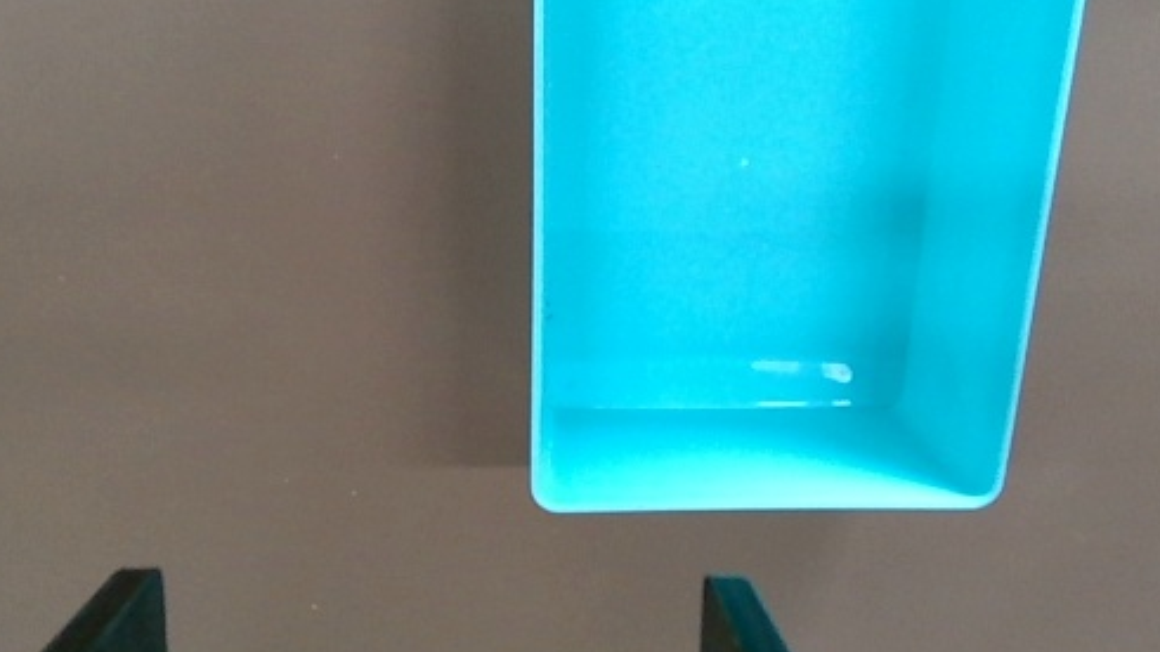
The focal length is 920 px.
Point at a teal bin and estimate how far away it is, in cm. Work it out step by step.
Pixel: (809, 29)
Endpoints: (538, 168), (1055, 171)
Apparent size = sqrt((1055 - 538)**2 + (171 - 168)**2) = 517 px
Actual size ~ 25.7 cm
Distance from the camera = focal length * actual size / apparent size = 920 * 25.7 / 517 = 45.7 cm
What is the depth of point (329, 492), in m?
0.578
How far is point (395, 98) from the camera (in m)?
0.509
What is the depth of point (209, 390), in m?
0.558
